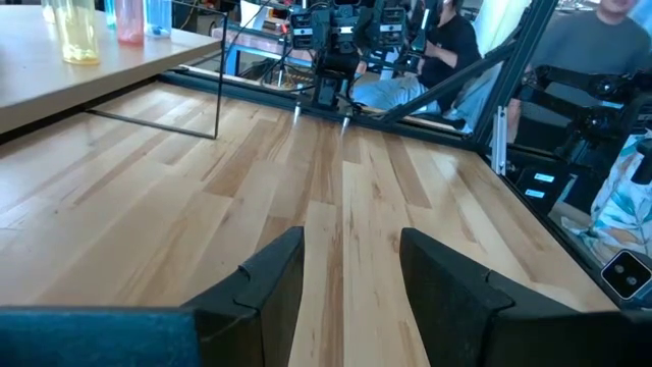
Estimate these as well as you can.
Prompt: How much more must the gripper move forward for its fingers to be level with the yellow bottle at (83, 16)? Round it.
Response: Around 15 centimetres forward.

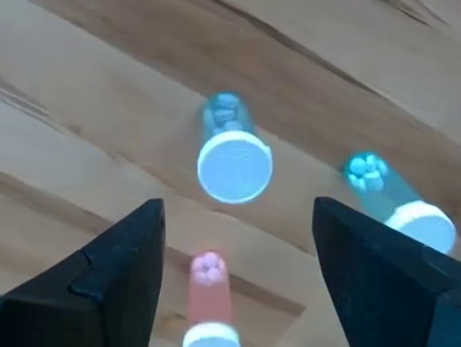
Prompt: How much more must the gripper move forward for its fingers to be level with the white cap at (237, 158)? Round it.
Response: Around 3 centimetres forward.

